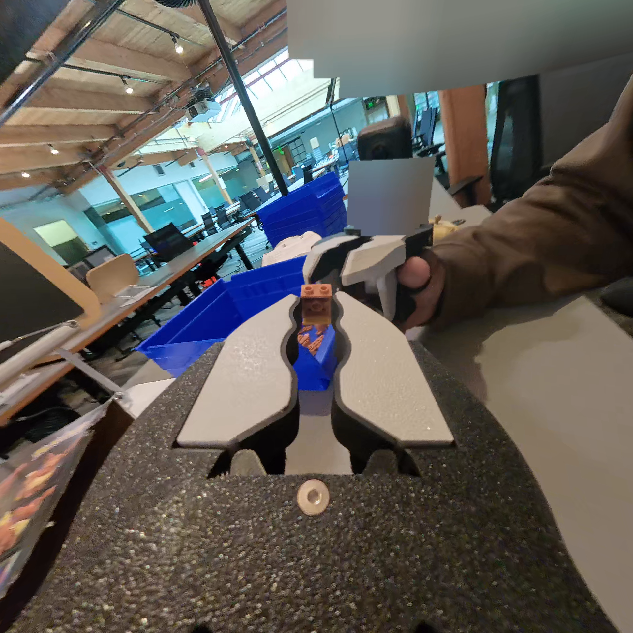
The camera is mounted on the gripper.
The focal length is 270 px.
1. Which is the more distant of the spot at (586, 507) and the spot at (45, 58)?
spot at (45, 58)
2. Please tell me the depth of the spot at (396, 282) as seen from the camera. (Unit: inches) Digits only.
7.8
3. depth of the spot at (416, 388)
(Unit: inches) Digits only.
3.0
